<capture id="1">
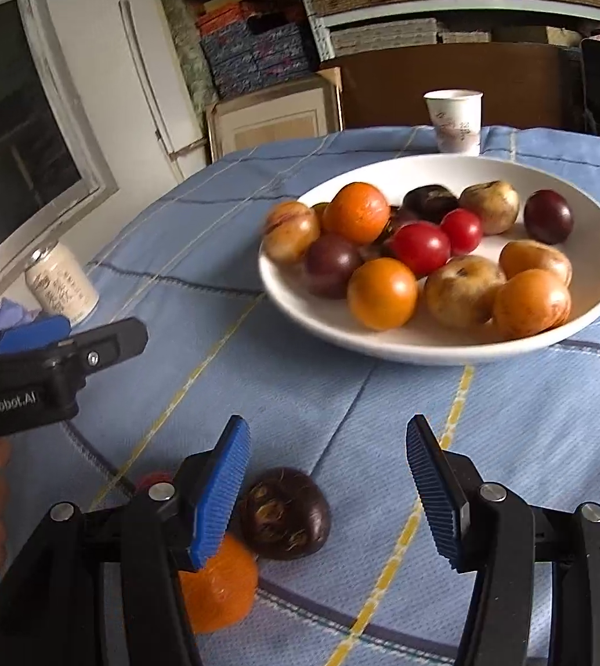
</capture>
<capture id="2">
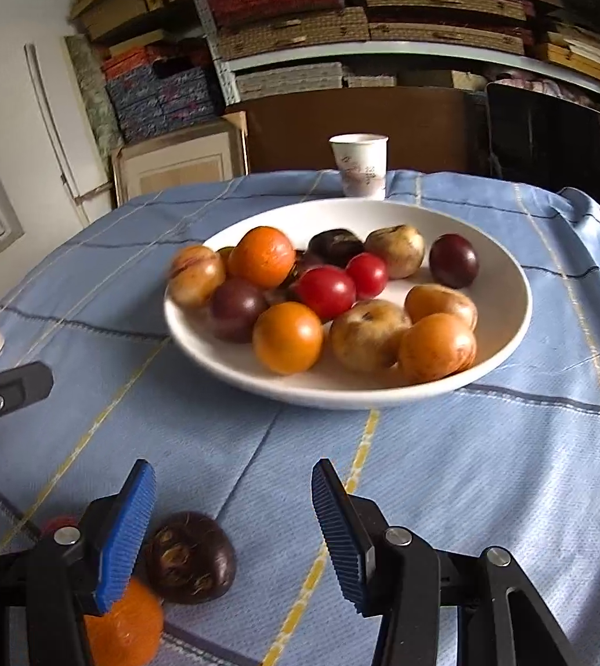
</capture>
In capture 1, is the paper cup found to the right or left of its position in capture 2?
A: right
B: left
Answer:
A
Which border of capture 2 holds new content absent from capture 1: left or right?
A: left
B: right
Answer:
B
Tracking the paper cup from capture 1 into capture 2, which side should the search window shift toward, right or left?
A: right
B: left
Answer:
B
